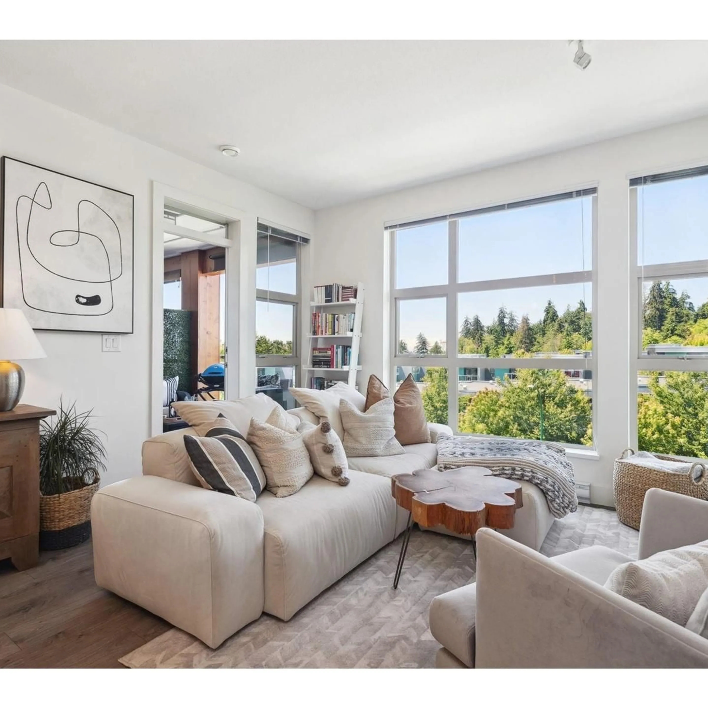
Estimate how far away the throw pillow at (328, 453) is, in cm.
238.5
